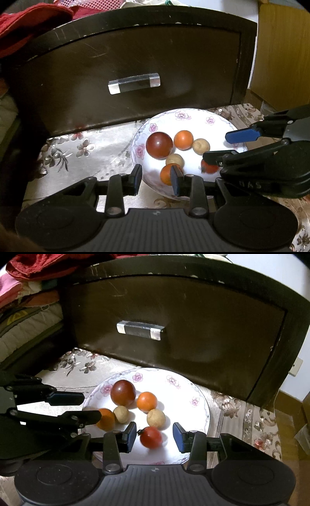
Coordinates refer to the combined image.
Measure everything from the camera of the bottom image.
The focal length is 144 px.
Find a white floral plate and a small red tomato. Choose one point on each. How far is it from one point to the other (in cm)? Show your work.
White floral plate: pixel (193, 390), depth: about 22.0 cm
Small red tomato: pixel (151, 437), depth: about 16.5 cm
Difference across the image: about 8.6 cm
Depth difference = 22.0 - 16.5 = 5.5 cm
Total distance = sqrt(difference across the image^2 + depth difference^2) = sqrt(8.6^2 + 5.5^2) = 10.2 cm
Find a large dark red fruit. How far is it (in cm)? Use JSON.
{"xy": [123, 392], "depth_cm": 20.4}
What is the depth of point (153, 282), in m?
0.176
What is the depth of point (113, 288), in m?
0.207
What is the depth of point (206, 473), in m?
0.051
